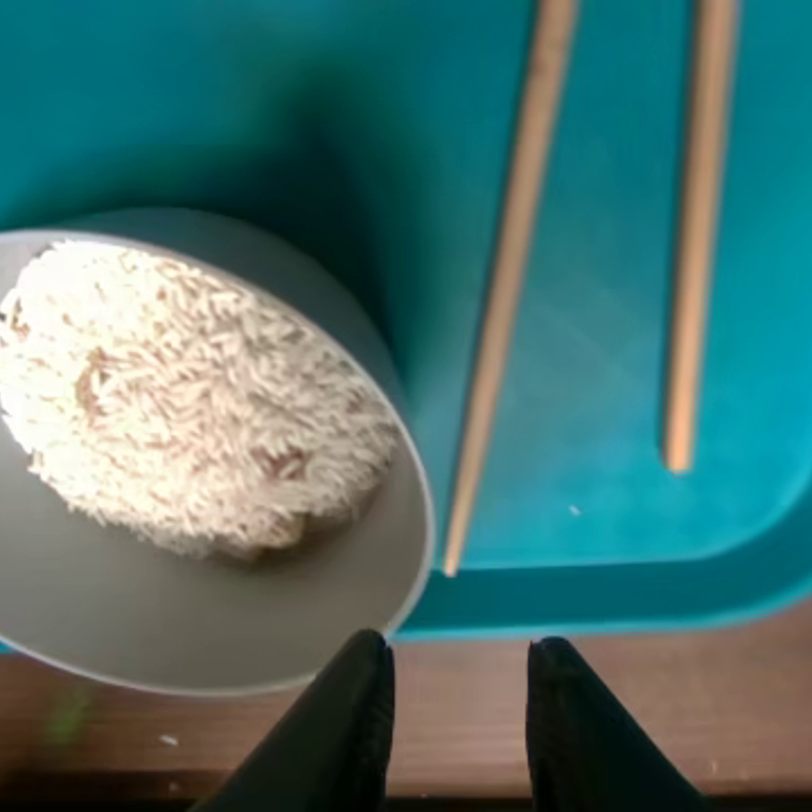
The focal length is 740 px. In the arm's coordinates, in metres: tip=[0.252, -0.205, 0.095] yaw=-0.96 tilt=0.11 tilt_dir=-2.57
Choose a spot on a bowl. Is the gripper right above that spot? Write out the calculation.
Bowl: pixel (156, 621)
Where the gripper would land: (463, 333)
Offset right in the picture ≈ -0.078 m
Offset up in the picture ≈ -0.070 m
Picture right, in the arm's axes = (cos(yaw), sin(yaw)) = (cos(-0.96), sin(-0.96)) = (0.574, -0.819)
Picture up, in the arm's axes = (-sin(yaw), cos(yaw)) = (0.819, 0.574)
Move = offset right × picture right + offset up × picture up = -0.078 × (0.574, -0.819) + (-0.070) × (0.819, 0.574) = (-0.102, 0.024) m
Goal = tip + move = (0.252, -0.205) + (-0.102, 0.024) = (0.150, -0.181) m
Distance to move = √((-0.102)² + 0.024²) = 0.105 m
Lined up (within 0.02 m)? 0.105 ≥ 0.02, so no
